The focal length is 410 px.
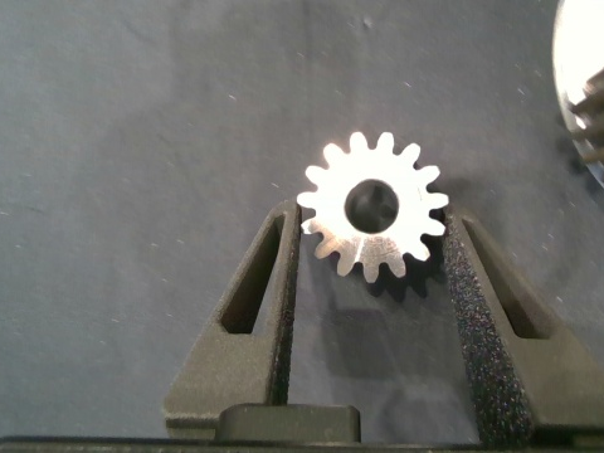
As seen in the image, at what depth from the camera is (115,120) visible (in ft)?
0.513

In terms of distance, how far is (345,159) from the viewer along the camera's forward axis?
0.387 ft

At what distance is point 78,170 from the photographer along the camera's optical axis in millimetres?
160

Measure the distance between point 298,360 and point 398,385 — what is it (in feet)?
0.118

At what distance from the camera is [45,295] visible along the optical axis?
0.164 m

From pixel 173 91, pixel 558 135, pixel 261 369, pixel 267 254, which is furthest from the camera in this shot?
pixel 173 91

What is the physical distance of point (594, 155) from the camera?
110 mm

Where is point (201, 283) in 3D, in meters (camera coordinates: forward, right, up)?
(0.152, -0.036, -0.021)

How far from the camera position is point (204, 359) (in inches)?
2.87

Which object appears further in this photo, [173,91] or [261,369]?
[173,91]

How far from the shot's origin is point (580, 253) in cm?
12.8

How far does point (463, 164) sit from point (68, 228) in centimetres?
14.7

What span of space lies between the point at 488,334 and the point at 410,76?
9.2 cm

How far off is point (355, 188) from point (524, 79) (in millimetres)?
70

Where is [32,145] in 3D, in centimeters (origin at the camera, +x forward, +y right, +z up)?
(16.3, -10.2, 3.1)

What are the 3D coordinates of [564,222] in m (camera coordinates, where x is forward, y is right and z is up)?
(0.128, 0.087, 0.001)

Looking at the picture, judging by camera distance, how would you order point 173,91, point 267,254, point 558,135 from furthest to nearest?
point 173,91
point 558,135
point 267,254

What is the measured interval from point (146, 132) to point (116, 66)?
0.090 ft

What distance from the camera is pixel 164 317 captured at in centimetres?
15.5

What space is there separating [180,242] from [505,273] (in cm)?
11.0

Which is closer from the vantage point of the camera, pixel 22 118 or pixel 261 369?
pixel 261 369

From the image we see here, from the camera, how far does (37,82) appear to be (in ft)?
0.532
